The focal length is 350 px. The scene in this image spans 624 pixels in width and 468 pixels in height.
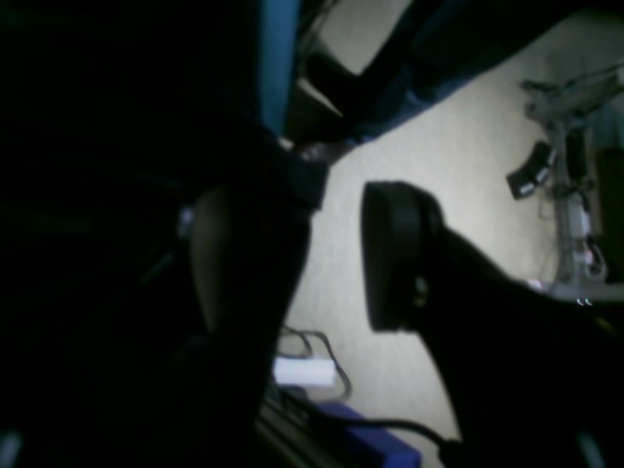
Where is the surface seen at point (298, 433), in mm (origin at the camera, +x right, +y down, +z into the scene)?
(-12, 175, 308)

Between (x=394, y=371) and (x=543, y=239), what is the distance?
93.3cm

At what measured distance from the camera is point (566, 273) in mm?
1516

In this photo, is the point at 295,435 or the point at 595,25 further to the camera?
the point at 595,25

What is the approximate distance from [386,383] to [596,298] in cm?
99.1

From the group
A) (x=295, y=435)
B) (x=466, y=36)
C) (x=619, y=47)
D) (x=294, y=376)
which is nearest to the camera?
(x=295, y=435)

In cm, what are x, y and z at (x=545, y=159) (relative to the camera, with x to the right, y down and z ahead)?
(101.5, -32.3, 154.0)

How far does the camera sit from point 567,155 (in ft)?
5.254

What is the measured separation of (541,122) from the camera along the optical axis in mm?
1595

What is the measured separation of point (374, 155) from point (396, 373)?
0.684 metres

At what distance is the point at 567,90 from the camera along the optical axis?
151.2 centimetres

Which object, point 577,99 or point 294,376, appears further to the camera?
point 577,99

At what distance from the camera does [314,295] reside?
98.5cm

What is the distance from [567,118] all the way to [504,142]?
17.02 inches

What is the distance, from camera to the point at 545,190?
155.1 cm

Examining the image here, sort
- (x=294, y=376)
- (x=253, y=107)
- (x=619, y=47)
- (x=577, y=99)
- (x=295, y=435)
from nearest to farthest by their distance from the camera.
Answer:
1. (x=253, y=107)
2. (x=295, y=435)
3. (x=294, y=376)
4. (x=577, y=99)
5. (x=619, y=47)

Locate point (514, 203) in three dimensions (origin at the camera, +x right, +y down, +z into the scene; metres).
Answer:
(0.825, -0.125, 1.445)

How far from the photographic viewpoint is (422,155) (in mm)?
1234

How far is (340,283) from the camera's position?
40.47 inches

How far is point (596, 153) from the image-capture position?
1.730 meters

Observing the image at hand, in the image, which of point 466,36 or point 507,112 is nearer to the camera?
point 466,36

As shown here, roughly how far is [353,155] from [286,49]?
93.5 cm

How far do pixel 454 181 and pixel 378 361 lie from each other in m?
0.696
